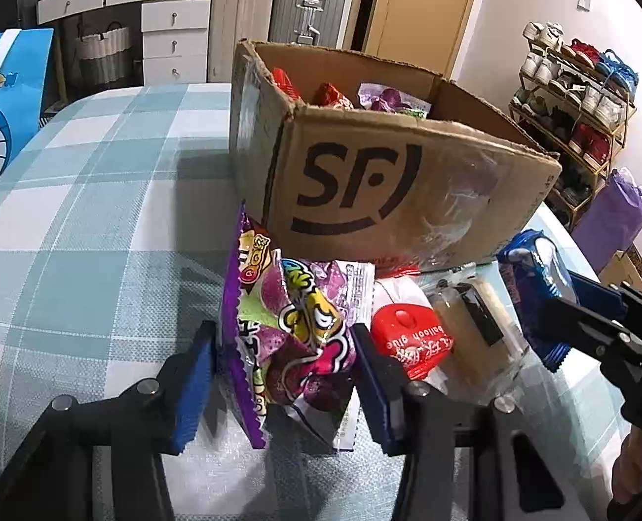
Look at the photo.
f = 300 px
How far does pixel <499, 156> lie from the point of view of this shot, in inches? 6.3in.
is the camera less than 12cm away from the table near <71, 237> No.
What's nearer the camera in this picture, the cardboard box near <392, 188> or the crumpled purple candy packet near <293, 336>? The crumpled purple candy packet.
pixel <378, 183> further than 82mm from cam Yes.
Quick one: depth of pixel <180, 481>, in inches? 4.5in.
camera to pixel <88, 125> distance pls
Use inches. 12.2in.
